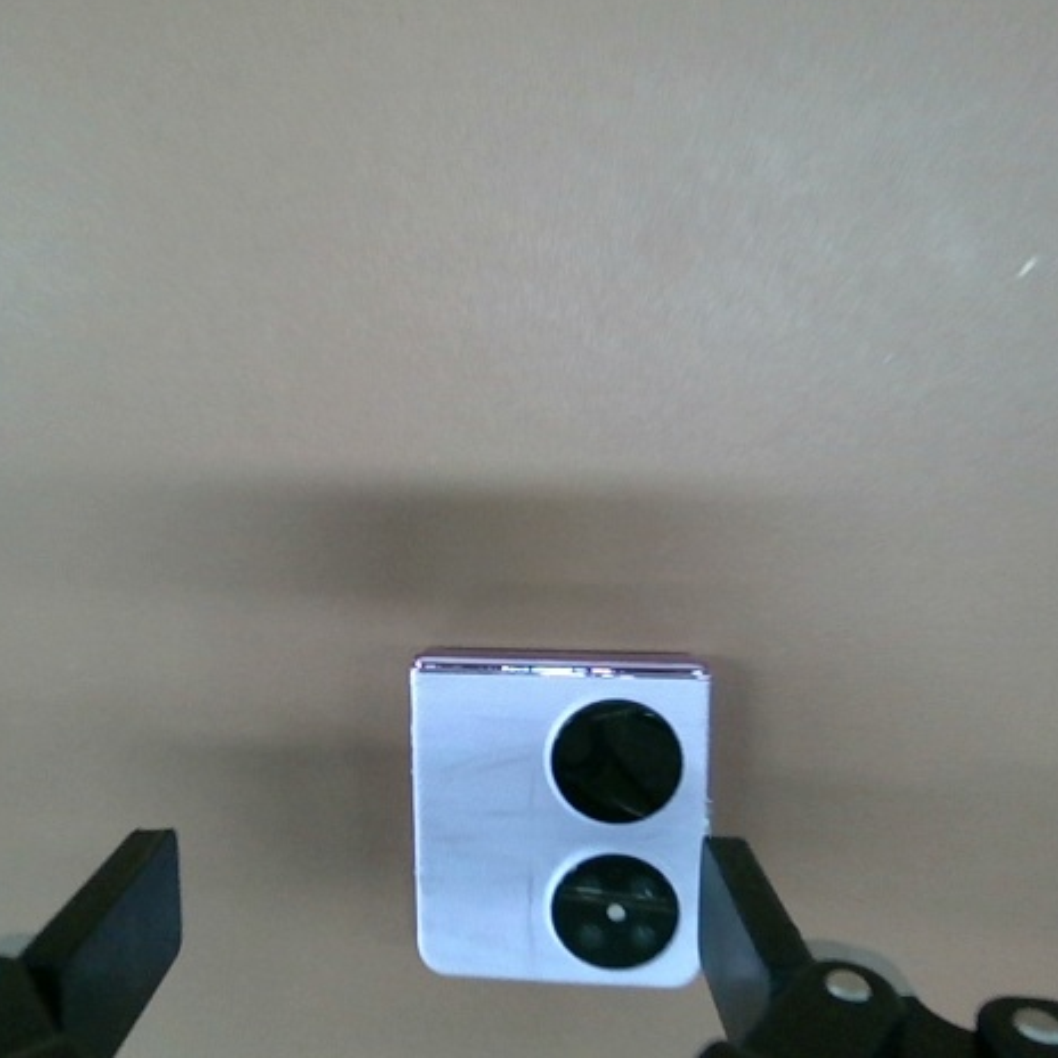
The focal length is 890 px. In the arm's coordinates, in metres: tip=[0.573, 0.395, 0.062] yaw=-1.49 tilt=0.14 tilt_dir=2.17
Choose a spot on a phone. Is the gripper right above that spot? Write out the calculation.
Phone: pixel (557, 819)
Going straight down, the gripper lands at: (481, 741)
Offset right in the image ~ 0.017 m
Offset up in the image ~ -0.019 m
Image right, in the arm's axes = (cos(yaw), sin(yaw)) = (cos(-1.49), sin(-1.49)) = (0.081, -0.997)
Image up, in the arm's axes = (-sin(yaw), cos(yaw)) = (0.997, 0.081)
Move = offset right * image right + offset up * image up = 0.017 * (0.081, -0.997) + (-0.019) * (0.997, 0.081) = (-0.018, -0.018) m
New position = tip + move = (0.573, 0.395) + (-0.018, -0.018) = (0.555, 0.377) m
Length of the move = sqrt((-0.018)**2 + (-0.018)**2) = 0.025 m
Lined up (within 0.02 m)? 0.025 >= 0.02, so no
